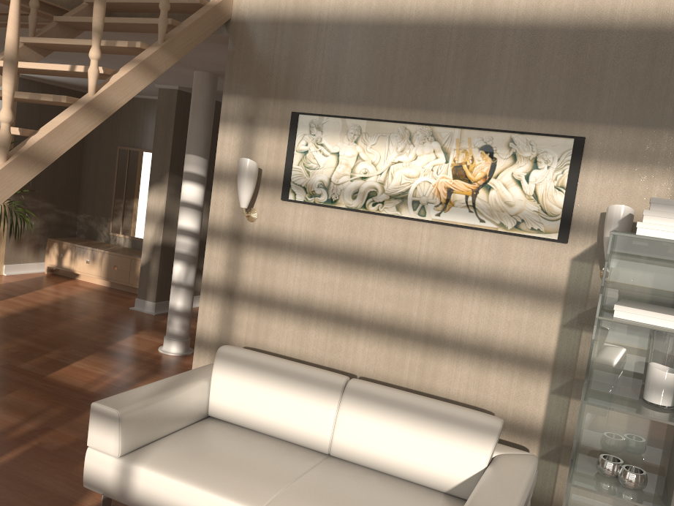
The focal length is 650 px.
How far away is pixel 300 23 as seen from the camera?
11.6ft

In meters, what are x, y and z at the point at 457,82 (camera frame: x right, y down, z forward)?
(0.60, -0.84, 3.18)

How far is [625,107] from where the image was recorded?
9.42 ft

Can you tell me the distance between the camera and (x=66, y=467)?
11.1ft

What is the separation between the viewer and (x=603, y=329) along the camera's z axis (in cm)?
269

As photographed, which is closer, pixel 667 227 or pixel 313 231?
pixel 667 227

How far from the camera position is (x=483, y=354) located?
10.5 ft

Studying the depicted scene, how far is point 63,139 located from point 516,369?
2.32 m

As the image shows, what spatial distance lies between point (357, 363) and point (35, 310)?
428 centimetres

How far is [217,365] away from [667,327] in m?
2.06

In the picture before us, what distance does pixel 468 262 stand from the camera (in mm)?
3196

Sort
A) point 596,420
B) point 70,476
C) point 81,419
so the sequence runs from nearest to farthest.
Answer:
1. point 596,420
2. point 70,476
3. point 81,419

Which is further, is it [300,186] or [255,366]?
[300,186]

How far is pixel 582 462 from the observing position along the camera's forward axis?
8.72 feet

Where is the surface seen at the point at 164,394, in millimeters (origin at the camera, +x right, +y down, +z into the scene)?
(-796, 654, 3006)

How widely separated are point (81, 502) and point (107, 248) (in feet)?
17.6

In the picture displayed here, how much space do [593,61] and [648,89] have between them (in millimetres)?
269

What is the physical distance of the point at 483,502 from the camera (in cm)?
233

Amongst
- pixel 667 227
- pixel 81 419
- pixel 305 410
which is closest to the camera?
pixel 667 227

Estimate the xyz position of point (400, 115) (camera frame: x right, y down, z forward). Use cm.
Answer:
(32, -70, 331)

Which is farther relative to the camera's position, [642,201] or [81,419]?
[81,419]

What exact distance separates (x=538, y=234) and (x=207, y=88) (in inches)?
131

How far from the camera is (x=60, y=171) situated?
8402mm
